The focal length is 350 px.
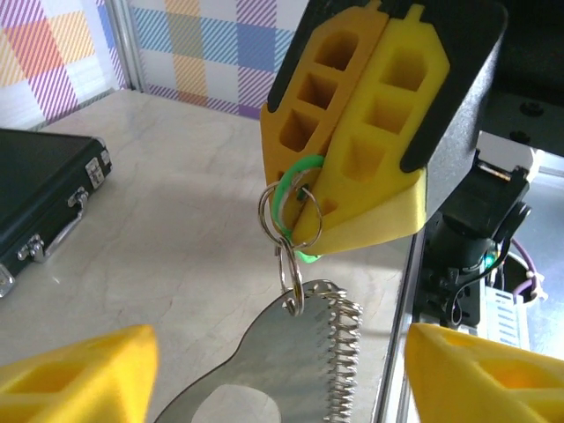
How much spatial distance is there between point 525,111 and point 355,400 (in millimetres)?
297

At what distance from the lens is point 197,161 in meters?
0.608

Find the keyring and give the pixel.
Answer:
(282, 379)

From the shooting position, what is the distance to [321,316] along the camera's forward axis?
0.100 meters

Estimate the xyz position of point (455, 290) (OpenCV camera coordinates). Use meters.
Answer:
(0.208, 0.091, 0.401)

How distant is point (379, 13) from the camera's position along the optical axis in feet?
0.282

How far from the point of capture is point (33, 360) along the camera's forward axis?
0.072 m

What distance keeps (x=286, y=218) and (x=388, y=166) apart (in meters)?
0.029

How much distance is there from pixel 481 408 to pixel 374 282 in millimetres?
375

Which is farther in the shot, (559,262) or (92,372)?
(559,262)

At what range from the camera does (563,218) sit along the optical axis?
0.527 meters

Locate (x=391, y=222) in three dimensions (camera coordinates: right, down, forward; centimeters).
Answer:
(3.0, 0.3, 9.2)

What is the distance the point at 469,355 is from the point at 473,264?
0.400 metres

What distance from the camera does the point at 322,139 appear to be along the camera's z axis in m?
0.091

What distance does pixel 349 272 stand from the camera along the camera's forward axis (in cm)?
43.4

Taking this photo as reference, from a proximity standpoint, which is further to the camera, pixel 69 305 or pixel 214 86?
pixel 214 86

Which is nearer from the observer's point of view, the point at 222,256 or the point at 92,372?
the point at 92,372

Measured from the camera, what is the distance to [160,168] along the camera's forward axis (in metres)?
0.587
